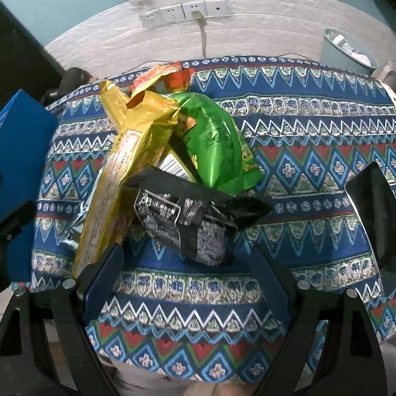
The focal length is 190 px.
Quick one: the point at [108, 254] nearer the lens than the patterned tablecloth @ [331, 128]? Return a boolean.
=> true
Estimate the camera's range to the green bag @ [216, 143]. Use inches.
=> 5.8
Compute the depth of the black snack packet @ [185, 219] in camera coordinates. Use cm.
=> 10.5
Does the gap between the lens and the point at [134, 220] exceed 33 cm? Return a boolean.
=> false
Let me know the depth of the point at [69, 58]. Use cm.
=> 56.4
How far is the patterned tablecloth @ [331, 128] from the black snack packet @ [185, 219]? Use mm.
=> 222
